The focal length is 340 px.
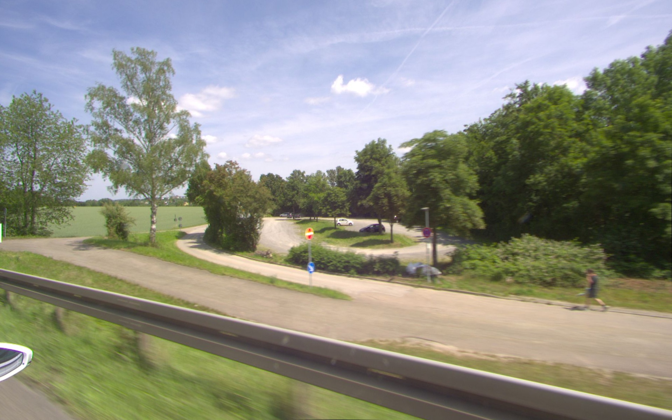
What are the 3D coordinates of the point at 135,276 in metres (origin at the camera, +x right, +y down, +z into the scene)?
(-10.86, 3.12, 18.58)

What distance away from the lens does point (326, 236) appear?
4945cm

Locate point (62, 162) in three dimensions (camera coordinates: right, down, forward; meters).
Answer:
(-31.69, -6.05, 39.78)

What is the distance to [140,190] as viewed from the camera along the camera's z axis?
28.7 m

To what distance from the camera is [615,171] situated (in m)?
21.3

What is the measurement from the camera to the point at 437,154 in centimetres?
2066

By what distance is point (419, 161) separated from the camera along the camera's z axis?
20020mm

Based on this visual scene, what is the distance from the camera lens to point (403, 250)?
1318 inches

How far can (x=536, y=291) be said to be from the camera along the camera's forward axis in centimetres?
1769

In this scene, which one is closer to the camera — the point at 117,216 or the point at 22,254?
the point at 22,254

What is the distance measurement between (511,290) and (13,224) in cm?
4737

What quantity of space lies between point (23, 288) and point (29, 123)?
45015 millimetres

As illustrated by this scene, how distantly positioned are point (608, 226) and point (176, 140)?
33.5 meters

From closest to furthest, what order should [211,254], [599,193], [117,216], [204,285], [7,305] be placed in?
[7,305]
[204,285]
[599,193]
[211,254]
[117,216]

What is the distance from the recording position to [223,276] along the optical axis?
63.3 feet

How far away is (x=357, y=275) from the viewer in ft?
72.6

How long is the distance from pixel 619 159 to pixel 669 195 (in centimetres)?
314

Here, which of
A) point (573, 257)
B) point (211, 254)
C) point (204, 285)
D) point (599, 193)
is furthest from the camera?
point (211, 254)

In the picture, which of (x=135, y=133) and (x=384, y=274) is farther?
(x=135, y=133)

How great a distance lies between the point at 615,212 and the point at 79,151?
54100mm

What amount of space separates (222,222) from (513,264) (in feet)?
107

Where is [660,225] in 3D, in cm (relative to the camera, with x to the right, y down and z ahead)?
(1953, 55, 2069)

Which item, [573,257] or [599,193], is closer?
[573,257]
